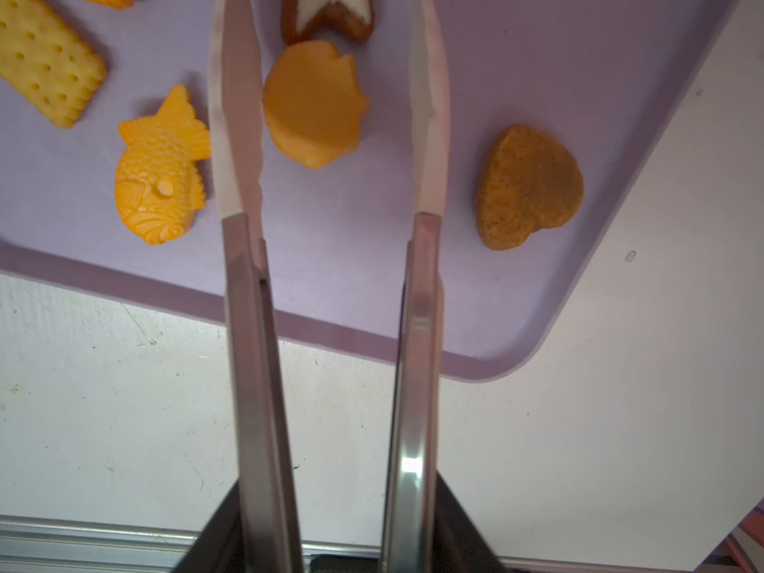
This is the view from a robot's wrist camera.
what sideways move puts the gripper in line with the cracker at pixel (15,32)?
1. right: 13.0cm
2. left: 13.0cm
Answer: 2
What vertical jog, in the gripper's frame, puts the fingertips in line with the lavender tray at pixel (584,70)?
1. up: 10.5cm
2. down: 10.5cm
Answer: 1
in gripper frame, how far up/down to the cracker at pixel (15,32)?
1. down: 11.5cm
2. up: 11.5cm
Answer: 2
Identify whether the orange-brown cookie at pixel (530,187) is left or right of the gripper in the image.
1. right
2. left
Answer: 1
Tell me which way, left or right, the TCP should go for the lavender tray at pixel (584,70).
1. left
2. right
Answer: 2
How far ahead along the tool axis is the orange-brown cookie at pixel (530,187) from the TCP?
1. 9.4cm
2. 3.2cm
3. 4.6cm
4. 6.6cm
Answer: 1
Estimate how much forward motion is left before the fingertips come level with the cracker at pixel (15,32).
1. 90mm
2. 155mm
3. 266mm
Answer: 1
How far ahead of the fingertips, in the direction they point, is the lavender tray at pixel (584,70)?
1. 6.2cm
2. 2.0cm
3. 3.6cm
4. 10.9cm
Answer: 4
